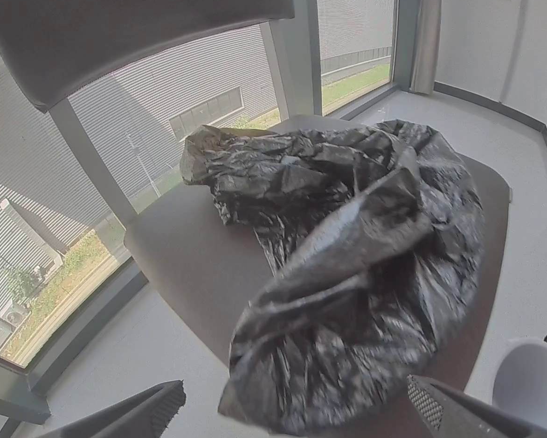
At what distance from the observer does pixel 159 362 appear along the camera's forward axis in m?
0.566

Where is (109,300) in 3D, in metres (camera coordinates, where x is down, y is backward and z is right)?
(0.245, -0.684, -0.547)

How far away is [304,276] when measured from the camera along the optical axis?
145 millimetres

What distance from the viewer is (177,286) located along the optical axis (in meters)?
0.215

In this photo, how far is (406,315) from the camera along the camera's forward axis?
0.431ft

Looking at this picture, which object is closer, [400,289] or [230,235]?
[400,289]

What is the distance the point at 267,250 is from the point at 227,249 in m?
0.040

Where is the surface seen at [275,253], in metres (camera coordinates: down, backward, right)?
(0.030, -0.209, 0.002)

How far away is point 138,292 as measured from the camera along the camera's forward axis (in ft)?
2.466

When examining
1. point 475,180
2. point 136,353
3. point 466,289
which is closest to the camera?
point 466,289

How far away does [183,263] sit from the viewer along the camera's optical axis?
8.80 inches

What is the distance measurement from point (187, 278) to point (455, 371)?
231mm

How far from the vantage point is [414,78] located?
178.7 centimetres

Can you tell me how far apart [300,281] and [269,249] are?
7.3 centimetres

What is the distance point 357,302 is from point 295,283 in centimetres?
4.3

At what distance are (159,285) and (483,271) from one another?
0.318 meters

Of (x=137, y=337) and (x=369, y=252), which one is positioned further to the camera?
(x=137, y=337)

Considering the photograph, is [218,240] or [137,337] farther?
[137,337]

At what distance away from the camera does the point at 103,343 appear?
627 millimetres

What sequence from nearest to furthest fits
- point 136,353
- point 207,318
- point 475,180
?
1. point 207,318
2. point 475,180
3. point 136,353

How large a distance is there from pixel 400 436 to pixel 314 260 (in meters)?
0.126

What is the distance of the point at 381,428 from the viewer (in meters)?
0.104

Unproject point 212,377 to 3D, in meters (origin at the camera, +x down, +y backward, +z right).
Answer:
(0.393, -0.522, -0.161)
